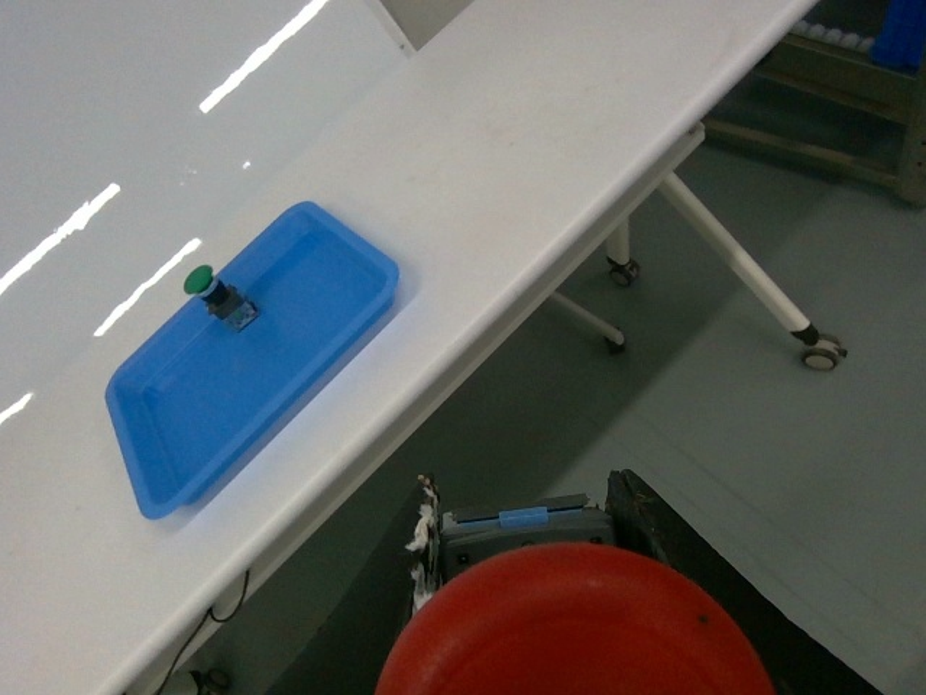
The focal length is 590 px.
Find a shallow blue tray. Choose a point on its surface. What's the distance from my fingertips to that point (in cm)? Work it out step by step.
Where the fingertips would meet: at (526, 496), depth ≈ 10.0 cm
Shallow blue tray: at (204, 394), depth ≈ 62.6 cm
Ahead = object depth − fingertip depth = 62.6 − 10.0 = 52.6 cm
Right of the fingertips ≈ -29.8 cm
Down from the fingertips ≈ 1.0 cm
Total distance = √(ahead² + right² + down²) = √(52.6² + (-29.8)² + 1.0²) = 60.5 cm
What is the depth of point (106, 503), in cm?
60.8
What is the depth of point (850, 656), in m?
0.86
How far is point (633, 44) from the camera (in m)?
0.63
